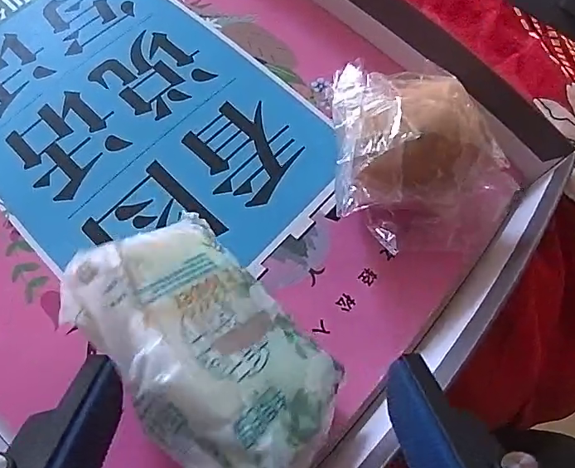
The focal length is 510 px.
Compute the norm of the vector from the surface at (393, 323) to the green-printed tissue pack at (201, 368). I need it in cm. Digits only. 7.8
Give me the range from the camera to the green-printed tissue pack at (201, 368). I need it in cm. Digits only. 12.1
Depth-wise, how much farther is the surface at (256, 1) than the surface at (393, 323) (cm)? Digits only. 4.2
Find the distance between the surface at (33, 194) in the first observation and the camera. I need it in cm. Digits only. 16.7
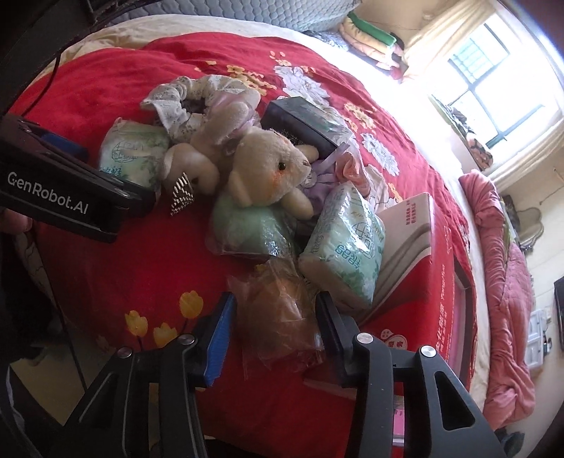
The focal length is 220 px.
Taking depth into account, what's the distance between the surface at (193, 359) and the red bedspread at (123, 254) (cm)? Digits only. 9.0
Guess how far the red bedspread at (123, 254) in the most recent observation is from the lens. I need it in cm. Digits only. 11.5
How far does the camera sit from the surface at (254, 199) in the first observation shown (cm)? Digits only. 18.1
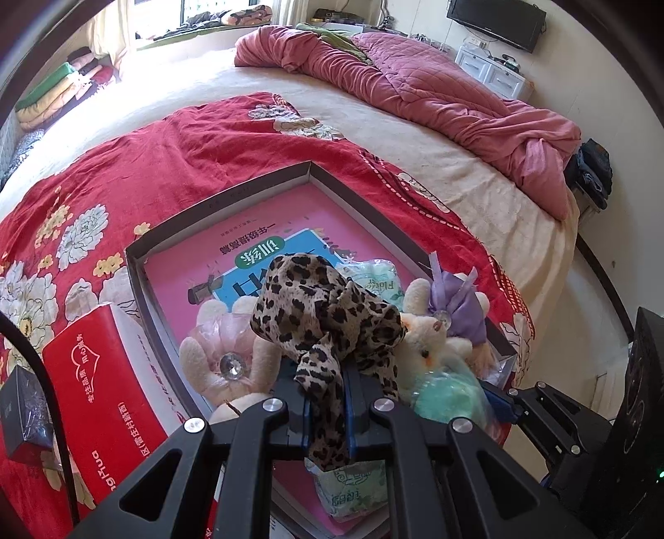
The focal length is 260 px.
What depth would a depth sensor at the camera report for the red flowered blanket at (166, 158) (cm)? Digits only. 29.9
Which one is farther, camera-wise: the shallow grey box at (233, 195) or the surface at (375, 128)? surface at (375, 128)
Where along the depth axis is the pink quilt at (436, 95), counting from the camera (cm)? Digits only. 45.0
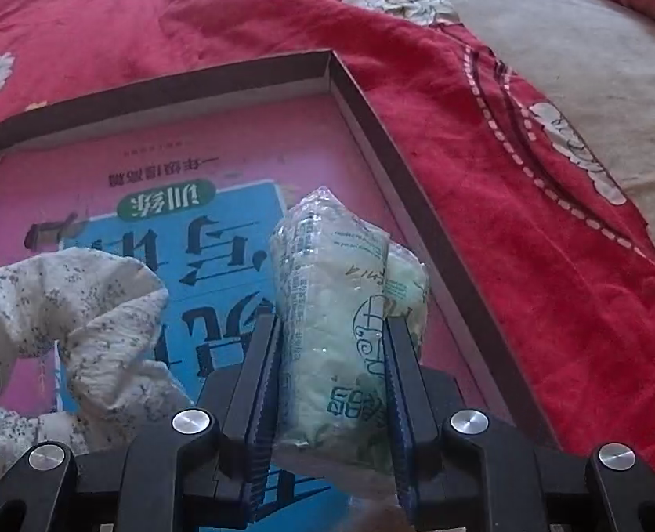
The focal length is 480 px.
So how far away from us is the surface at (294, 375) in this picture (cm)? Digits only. 10.6
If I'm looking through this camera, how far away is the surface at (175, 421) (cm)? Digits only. 8.3
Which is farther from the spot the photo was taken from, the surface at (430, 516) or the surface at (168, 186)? surface at (168, 186)
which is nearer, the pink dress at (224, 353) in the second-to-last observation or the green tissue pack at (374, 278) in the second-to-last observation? pink dress
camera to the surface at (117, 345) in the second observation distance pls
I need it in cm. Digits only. 10.3
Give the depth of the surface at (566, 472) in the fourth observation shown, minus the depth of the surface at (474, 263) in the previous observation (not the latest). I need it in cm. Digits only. -18.6
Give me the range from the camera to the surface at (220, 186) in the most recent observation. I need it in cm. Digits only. 23.7
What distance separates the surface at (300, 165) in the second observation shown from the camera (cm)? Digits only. 13.4
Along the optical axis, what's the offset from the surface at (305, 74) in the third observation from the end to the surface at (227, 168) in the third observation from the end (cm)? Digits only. -25.1
